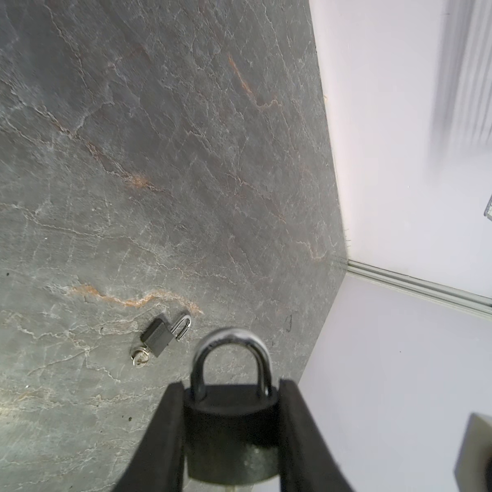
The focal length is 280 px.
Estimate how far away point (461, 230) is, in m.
0.599
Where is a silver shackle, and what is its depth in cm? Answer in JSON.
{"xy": [227, 335], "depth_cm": 8.8}
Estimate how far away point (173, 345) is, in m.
0.336
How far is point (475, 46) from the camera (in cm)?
37.3
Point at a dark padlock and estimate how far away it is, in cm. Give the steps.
Pixel: (230, 412)
Opposite edges: (183, 406), (277, 406)
Span in pixels = 277 - 183 = 94 px
Actual span ≈ 2.8 cm
Distance from the camera = focal length * actual span / span in pixels = 280 * 2.8 / 94 = 8.3 cm
